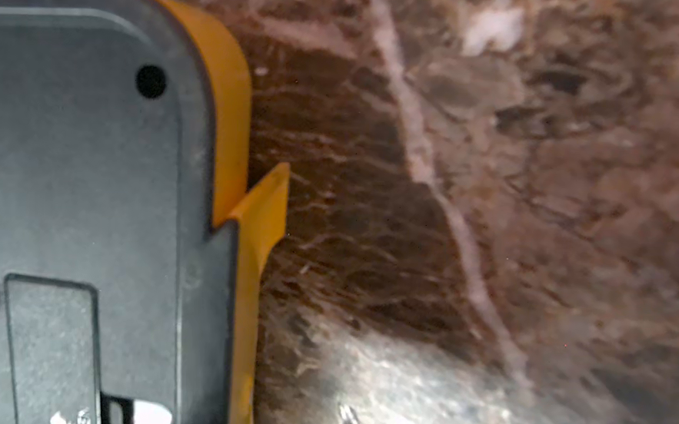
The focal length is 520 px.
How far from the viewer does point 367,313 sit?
116 millimetres

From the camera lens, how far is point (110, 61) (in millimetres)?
75

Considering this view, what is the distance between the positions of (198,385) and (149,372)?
14mm

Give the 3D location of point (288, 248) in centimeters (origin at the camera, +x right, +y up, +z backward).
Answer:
(-1.2, -0.8, -11.7)

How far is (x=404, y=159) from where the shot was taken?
0.106 metres

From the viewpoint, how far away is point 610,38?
0.094 meters

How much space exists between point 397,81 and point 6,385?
9.4cm

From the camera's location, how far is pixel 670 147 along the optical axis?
0.095m

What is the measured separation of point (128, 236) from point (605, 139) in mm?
79

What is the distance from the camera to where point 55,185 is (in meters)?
0.080

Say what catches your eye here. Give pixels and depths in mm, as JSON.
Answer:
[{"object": "closed battery cover", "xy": [56, 412], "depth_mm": 91}]

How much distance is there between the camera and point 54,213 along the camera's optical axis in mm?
81

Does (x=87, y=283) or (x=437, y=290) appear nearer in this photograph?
(x=87, y=283)

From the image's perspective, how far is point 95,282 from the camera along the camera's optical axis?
8.5cm

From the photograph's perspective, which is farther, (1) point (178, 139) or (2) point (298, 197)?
(2) point (298, 197)

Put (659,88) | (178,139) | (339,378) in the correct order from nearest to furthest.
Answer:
(178,139) → (659,88) → (339,378)

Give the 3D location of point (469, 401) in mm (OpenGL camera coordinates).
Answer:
(24, -35, -114)

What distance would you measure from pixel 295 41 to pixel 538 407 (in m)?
0.079
